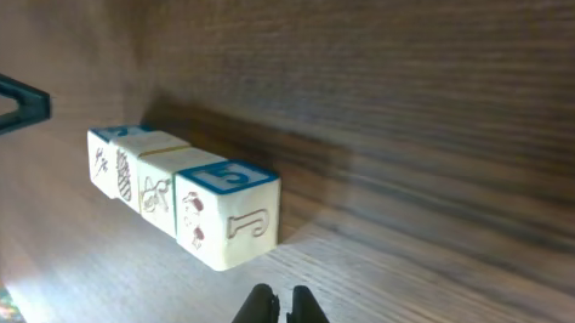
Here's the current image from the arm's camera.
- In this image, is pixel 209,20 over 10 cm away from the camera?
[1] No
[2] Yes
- [2]
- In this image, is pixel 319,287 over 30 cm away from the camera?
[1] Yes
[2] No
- [2]
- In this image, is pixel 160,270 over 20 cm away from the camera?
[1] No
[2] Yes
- [2]
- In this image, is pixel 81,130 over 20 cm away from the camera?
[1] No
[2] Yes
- [2]
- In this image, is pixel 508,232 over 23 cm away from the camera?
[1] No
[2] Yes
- [1]
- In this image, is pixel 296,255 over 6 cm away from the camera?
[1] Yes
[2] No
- [1]
